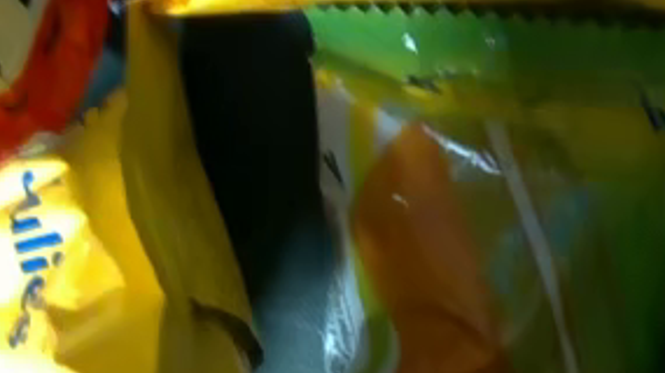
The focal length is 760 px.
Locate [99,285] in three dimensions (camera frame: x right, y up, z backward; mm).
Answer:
(-29, -12, -92)

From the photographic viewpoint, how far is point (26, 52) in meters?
0.090

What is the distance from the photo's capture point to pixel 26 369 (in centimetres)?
8.9

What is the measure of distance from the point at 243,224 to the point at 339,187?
2.3 centimetres

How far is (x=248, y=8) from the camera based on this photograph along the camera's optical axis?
9.5 cm

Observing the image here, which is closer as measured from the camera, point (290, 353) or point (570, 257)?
point (570, 257)

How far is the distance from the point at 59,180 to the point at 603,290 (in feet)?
0.221

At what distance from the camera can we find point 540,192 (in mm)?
90

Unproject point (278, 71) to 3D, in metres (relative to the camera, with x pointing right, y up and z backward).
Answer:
(-0.008, 0.017, -0.111)

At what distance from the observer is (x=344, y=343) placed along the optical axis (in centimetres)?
10.1

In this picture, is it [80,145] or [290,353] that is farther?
[290,353]

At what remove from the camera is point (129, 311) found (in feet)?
0.303

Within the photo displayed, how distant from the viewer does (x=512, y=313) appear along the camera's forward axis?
0.298 feet

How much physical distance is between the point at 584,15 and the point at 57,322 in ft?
0.242

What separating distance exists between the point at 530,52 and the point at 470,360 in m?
0.039

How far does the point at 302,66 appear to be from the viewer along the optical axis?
4.36 inches

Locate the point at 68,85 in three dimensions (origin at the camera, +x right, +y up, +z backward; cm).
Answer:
(-3.5, 1.4, -10.0)

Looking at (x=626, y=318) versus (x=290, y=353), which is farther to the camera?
(x=290, y=353)

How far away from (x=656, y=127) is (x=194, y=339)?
0.210ft

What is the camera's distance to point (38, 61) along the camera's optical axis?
0.093 m

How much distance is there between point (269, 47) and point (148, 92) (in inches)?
0.75
